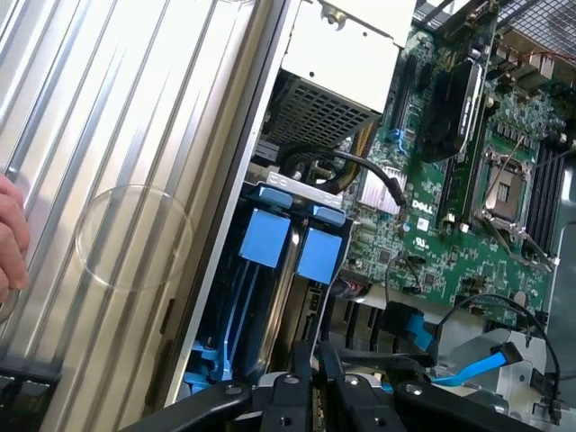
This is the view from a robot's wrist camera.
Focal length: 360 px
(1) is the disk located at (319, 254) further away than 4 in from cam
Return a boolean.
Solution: true
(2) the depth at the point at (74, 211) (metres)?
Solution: 0.30 m
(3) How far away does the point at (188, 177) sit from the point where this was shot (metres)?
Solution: 0.33 m
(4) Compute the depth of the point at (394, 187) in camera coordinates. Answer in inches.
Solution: 11 in
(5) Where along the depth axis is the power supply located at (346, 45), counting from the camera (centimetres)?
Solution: 19 cm
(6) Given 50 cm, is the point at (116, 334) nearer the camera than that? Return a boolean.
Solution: true
